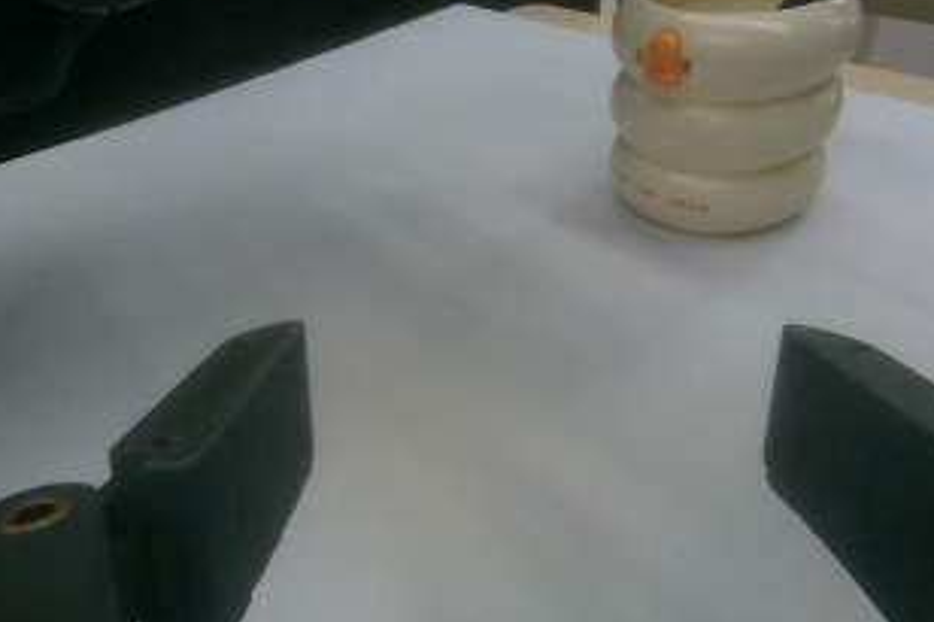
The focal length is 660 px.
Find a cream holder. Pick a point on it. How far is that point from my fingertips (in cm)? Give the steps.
Where the fingertips would meet: pixel (530, 354), depth ≈ 11.2 cm
Cream holder: pixel (726, 89), depth ≈ 26.2 cm
Forward = object depth - fingertip depth = 26.2 - 11.2 = 15.0 cm
Right of the fingertips ≈ 9.0 cm
Down from the fingertips ≈ -9.7 cm
Total distance = √(forward² + right² + down²) = √(15.0² + 9.0² + (-9.7)²) = 20.0 cm
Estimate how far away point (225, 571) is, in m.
0.071
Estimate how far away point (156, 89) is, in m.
0.594
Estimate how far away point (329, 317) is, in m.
0.296
